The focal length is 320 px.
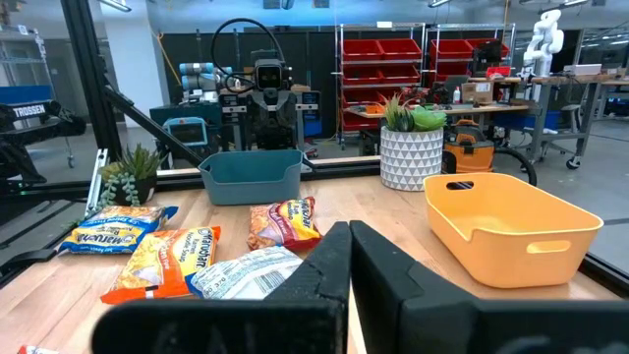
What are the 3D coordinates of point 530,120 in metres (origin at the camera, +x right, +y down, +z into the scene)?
(2.227, -0.609, 3.279)

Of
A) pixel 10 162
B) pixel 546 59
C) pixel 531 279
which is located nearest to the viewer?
pixel 531 279

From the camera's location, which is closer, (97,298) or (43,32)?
(97,298)

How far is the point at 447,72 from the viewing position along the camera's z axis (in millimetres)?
4153

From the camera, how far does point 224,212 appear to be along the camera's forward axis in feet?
1.940

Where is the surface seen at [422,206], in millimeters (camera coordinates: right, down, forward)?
(197, 50, 590)

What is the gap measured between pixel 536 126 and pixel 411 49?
1.660 metres

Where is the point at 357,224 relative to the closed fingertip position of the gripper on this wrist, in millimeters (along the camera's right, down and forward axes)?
(3, -4, -8)

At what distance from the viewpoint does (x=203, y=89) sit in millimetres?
2655

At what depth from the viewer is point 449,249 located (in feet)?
1.416

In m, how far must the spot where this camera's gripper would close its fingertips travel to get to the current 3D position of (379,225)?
0.424

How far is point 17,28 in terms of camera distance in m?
3.412

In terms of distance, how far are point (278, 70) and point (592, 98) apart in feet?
12.892

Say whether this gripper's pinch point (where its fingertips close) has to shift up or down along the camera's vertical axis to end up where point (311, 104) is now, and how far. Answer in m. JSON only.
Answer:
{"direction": "up", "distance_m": 0.153}

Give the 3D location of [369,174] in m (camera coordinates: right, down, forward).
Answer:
(0.129, -0.011, 0.773)

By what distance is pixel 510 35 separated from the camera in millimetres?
4430

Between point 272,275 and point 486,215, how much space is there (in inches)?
14.84

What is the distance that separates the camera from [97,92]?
629mm

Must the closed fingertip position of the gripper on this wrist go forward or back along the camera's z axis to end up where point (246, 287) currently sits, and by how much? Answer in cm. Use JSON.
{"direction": "forward", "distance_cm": 20.1}

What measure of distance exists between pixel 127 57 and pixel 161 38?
60.5 cm

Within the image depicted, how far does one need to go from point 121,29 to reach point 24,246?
3088 millimetres

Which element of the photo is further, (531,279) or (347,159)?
(347,159)

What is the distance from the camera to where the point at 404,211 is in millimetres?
570

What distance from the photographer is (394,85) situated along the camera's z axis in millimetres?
3780

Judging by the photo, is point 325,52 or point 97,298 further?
point 325,52

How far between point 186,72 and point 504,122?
3268 millimetres

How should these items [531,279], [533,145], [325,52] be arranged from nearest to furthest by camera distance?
[531,279] → [533,145] → [325,52]
